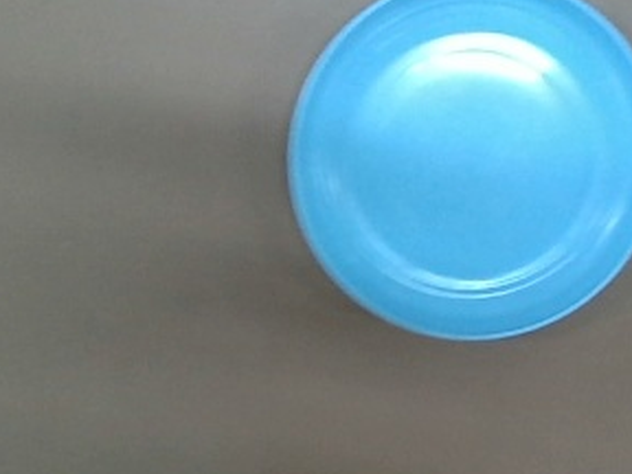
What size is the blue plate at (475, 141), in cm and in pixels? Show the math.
Real size ≈ 19.9 cm
Opposite edges: (325, 269), (627, 42)
Size in pixels = sqrt((627 - 325)^2 + (269 - 42)^2) = 378 px
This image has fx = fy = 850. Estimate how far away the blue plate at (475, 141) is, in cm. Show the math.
Distance from the camera = focal length * real size / size in pixels = 850 * 19.9 / 378 = 44.7 cm
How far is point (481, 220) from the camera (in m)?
0.476
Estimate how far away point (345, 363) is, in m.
0.493
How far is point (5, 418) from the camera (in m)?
0.491
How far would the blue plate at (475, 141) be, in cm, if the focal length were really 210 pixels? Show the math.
Distance from the camera = focal length * real size / size in pixels = 210 * 19.9 / 378 = 11.1 cm
